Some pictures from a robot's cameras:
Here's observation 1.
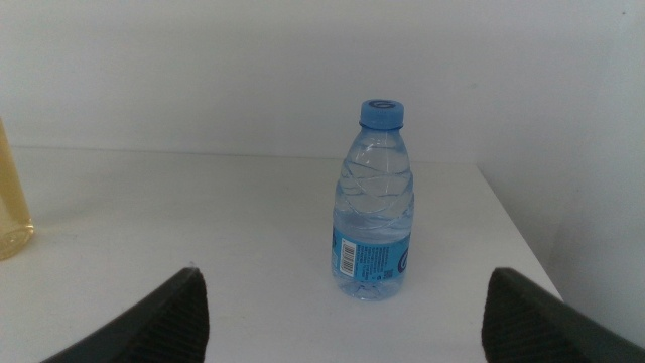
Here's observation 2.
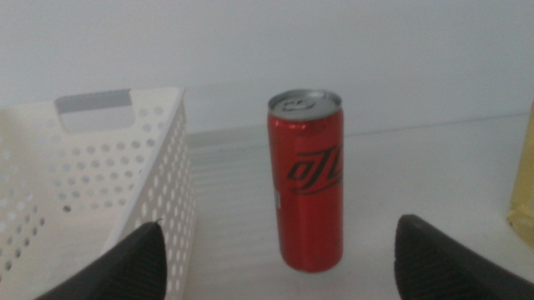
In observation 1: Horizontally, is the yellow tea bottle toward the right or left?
left
